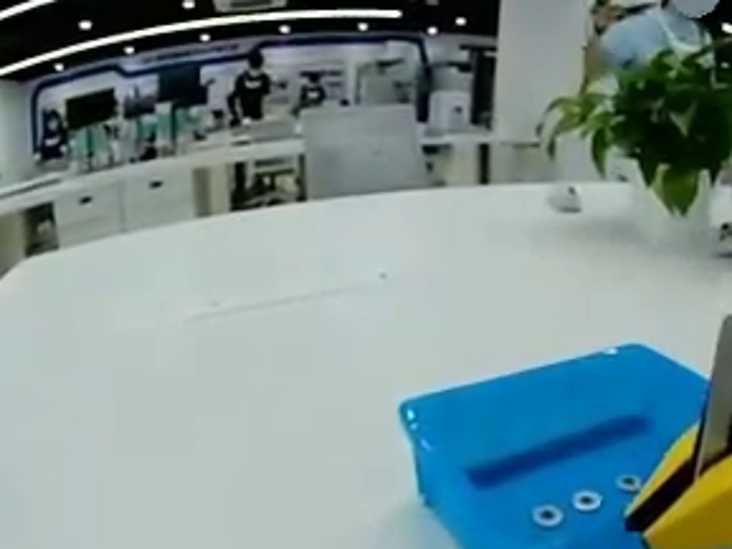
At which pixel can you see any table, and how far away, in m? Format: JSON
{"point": [219, 423], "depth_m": 0.364}
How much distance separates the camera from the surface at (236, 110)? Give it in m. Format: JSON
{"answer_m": 4.942}
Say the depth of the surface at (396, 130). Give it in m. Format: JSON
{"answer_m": 1.907}
